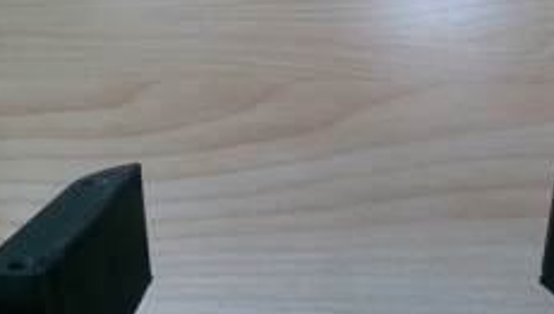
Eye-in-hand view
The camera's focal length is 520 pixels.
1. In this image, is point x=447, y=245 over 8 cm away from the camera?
Yes
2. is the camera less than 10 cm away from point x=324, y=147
No
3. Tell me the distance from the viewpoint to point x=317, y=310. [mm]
The depth is 146 mm.
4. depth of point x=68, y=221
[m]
Approximately 0.077 m.
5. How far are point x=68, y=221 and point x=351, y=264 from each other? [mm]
Roughly 95 mm in a straight line.
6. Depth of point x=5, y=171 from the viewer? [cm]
It's roughly 19.3 cm from the lens.
